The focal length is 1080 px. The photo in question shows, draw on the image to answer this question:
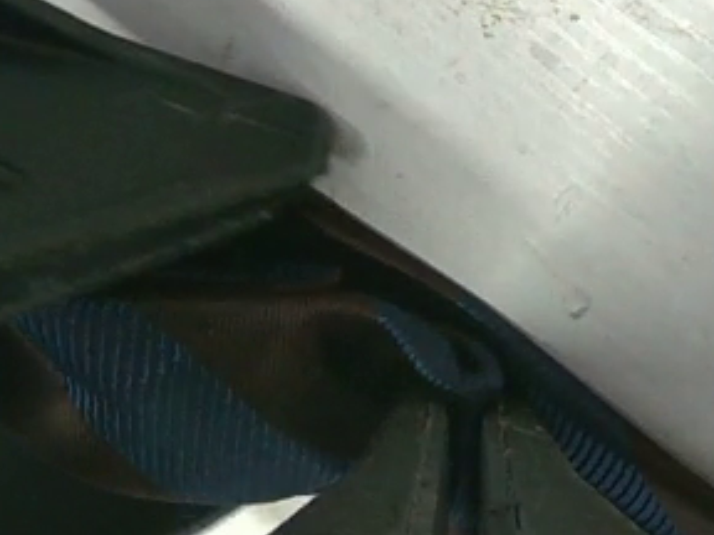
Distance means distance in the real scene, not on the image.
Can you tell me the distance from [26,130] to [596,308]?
0.067 m

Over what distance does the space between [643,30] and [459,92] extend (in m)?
0.026

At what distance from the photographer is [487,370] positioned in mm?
139

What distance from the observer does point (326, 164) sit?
0.133 metres

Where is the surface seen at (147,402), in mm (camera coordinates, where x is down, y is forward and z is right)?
(18, 146, -27)

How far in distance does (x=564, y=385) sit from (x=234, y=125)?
0.170 ft

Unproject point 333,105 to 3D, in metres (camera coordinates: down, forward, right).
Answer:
(-0.020, 0.133, -0.002)

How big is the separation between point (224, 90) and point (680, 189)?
5.7cm

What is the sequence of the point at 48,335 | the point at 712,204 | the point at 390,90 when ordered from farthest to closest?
the point at 48,335, the point at 390,90, the point at 712,204

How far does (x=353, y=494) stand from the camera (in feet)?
0.337

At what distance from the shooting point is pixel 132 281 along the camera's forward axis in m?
0.145

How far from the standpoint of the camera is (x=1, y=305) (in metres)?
0.115

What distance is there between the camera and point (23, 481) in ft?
0.604

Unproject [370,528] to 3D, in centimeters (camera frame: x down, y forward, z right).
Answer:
(2.2, 9.3, 0.1)

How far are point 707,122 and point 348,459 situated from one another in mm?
72

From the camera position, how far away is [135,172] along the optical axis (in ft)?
0.403

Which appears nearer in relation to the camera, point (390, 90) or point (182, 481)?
point (390, 90)

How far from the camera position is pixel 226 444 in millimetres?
148

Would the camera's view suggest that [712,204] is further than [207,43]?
No

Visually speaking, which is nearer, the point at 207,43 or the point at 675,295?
the point at 675,295

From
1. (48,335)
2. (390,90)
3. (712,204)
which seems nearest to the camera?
(712,204)

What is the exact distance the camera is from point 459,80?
0.378ft

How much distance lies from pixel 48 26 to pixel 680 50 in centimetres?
7.4
